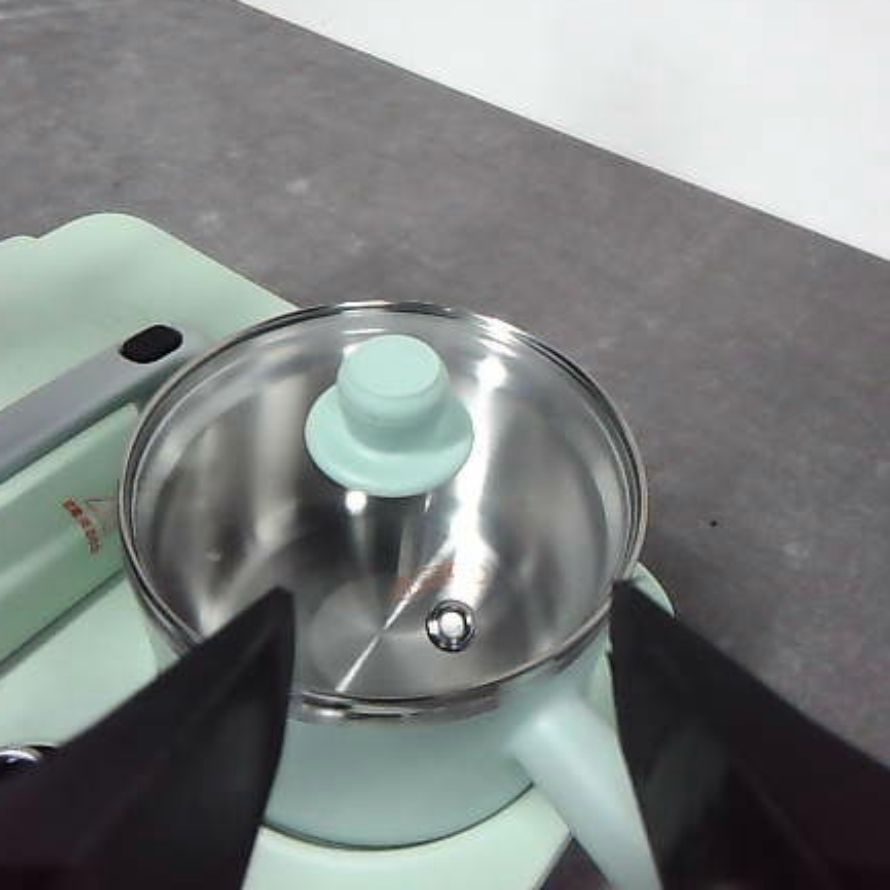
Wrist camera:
<question>If the gripper were to line up with the lid at [391, 418], would it shift left or right?</question>
<answer>Pretty sure it's left.</answer>
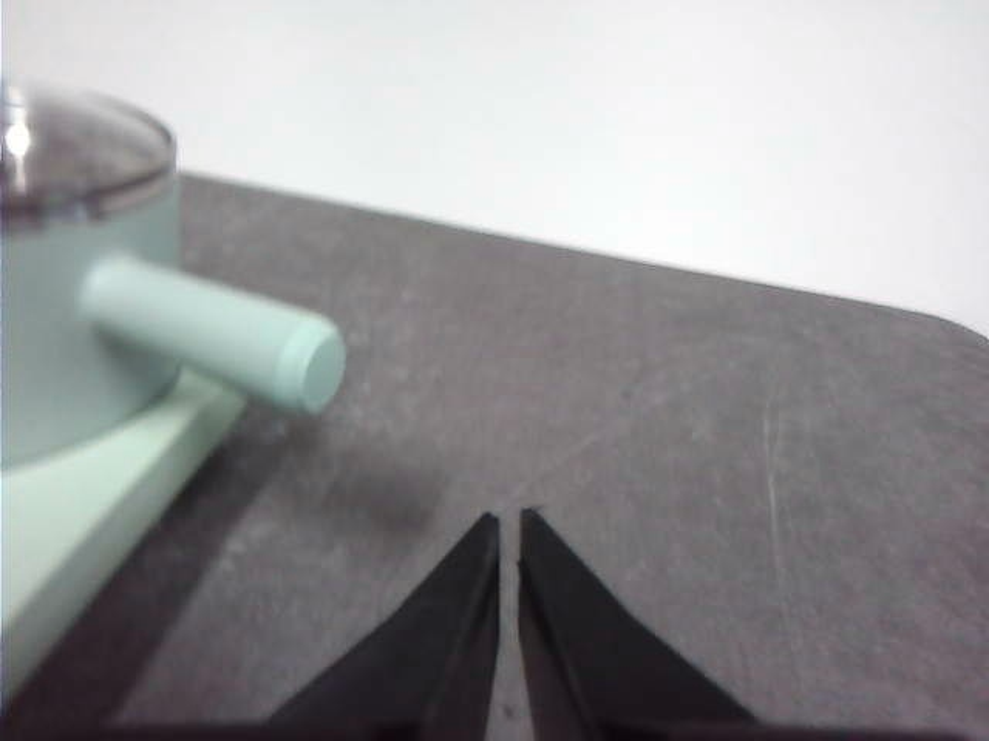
<question>If the gripper were to line up with the pot at [68, 323], would it shift left or right?</question>
<answer>Pretty sure it's left.</answer>
